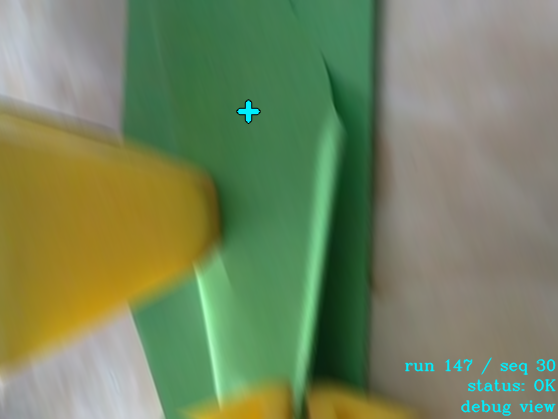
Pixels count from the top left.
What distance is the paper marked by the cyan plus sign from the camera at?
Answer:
0.105 metres
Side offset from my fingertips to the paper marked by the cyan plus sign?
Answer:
left: 0.011 metres
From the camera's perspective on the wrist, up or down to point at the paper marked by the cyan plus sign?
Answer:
up
